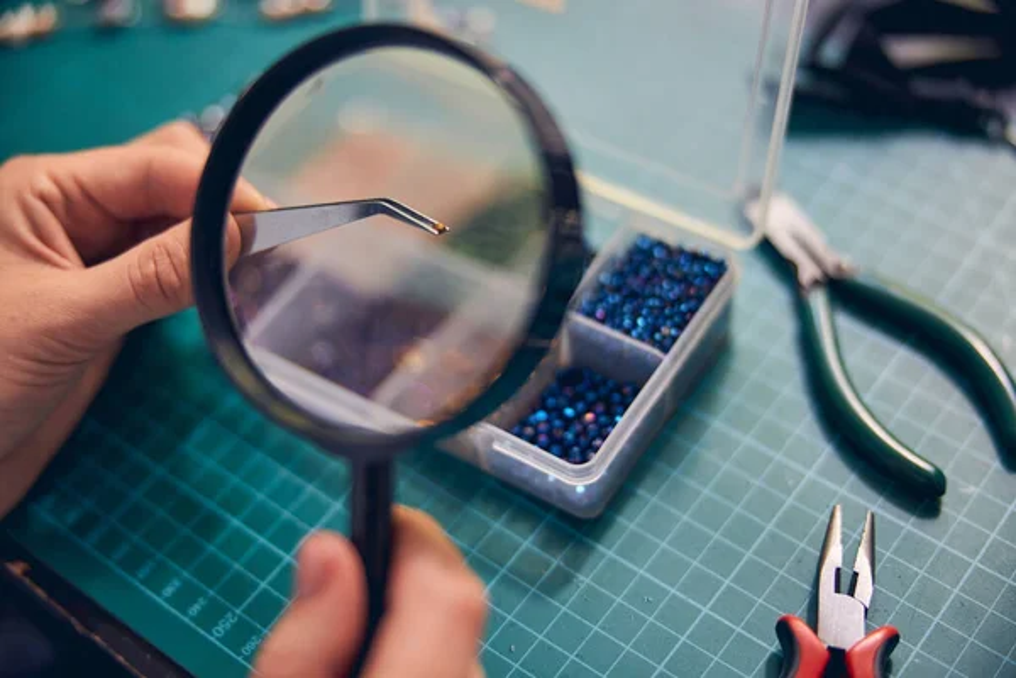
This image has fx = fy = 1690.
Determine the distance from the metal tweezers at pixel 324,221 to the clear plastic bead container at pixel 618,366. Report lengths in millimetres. About 94 millimetres.
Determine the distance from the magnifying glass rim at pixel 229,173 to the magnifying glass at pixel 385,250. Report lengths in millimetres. About 124 millimetres.
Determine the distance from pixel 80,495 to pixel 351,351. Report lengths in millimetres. About 73 millimetres.
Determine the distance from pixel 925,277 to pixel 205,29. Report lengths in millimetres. About 223 millimetres.
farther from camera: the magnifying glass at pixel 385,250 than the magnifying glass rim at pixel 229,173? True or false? True.
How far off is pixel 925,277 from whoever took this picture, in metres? About 0.431 metres.
